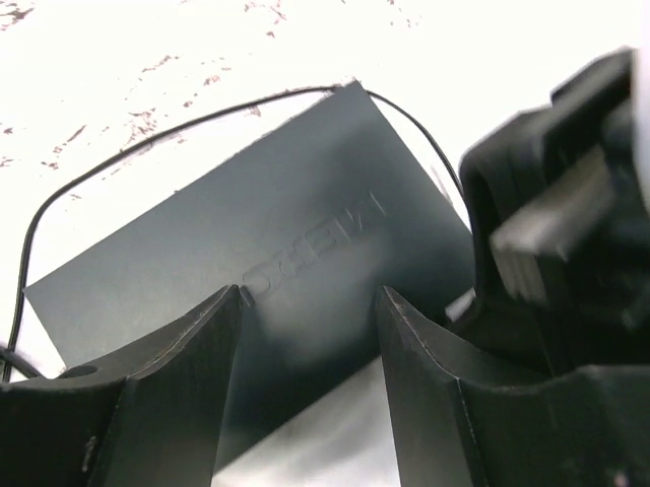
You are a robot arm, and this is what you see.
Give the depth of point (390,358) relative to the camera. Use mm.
Around 113 mm.

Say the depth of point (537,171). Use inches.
Around 2.4 in.

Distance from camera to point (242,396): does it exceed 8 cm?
Yes.

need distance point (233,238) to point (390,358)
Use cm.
Around 7.8 cm.

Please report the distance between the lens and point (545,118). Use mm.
Around 65 mm.

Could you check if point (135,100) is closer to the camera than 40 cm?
Yes.

